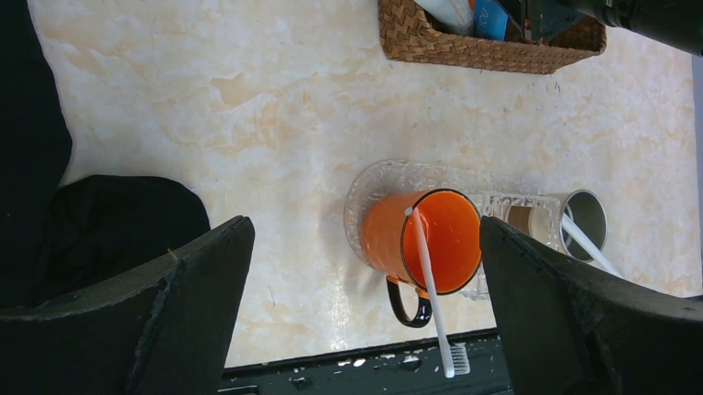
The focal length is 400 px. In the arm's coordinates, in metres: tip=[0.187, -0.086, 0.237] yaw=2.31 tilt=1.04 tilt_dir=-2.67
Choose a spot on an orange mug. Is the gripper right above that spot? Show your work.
Orange mug: at (445, 207)
Going straight down, the gripper lands at: (259, 221)
Error right in the picture: about 0.157 m
Error up in the picture: about 0.014 m
Picture right, in the arm's axes = (cos(yaw), sin(yaw)) = (cos(2.31), sin(2.31)) = (-0.674, 0.739)
Picture up, in the arm's axes = (-sin(yaw), cos(yaw)) = (-0.739, -0.674)
Move = error right * picture right + error up * picture up = 0.157 * (-0.674, 0.739) + 0.014 * (-0.739, -0.674) = (-0.116, 0.107) m
New position = tip + move = (0.187, -0.086) + (-0.116, 0.107) = (0.071, 0.021) m
Length of the move = sqrt((-0.116)^2 + 0.107^2) = 0.158 m
Lined up (within 0.02 m)? 0.158 >= 0.02, so no
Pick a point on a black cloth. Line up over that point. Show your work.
Black cloth: at (57, 238)
Going straight down, the gripper lands at: (259, 221)
Error right in the picture: about -0.139 m
Error up in the picture: about -0.011 m
Picture right, in the arm's axes = (cos(yaw), sin(yaw)) = (cos(2.31), sin(2.31)) = (-0.674, 0.739)
Picture up, in the arm's axes = (-sin(yaw), cos(yaw)) = (-0.739, -0.674)
Move = error right * picture right + error up * picture up = -0.139 * (-0.674, 0.739) + (-0.011) * (-0.739, -0.674) = (0.102, -0.095) m
New position = tip + move = (0.187, -0.086) + (0.102, -0.095) = (0.289, -0.181) m
Length of the move = sqrt(0.102^2 + (-0.095)^2) = 0.139 m
Lined up before moving (within 0.02 m)? 0.139 >= 0.02, so no
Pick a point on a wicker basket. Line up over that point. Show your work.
Wicker basket: at (413, 42)
Going straight down, the gripper lands at: (259, 221)
Error right in the picture: about 0.130 m
Error up in the picture: about 0.171 m
Picture right, in the arm's axes = (cos(yaw), sin(yaw)) = (cos(2.31), sin(2.31)) = (-0.674, 0.739)
Picture up, in the arm's axes = (-sin(yaw), cos(yaw)) = (-0.739, -0.674)
Move = error right * picture right + error up * picture up = 0.130 * (-0.674, 0.739) + 0.171 * (-0.739, -0.674) = (-0.214, -0.019) m
New position = tip + move = (0.187, -0.086) + (-0.214, -0.019) = (-0.027, -0.105) m
Length of the move = sqrt((-0.214)^2 + (-0.019)^2) = 0.215 m
Lined up before moving (within 0.02 m)? 0.215 >= 0.02, so no
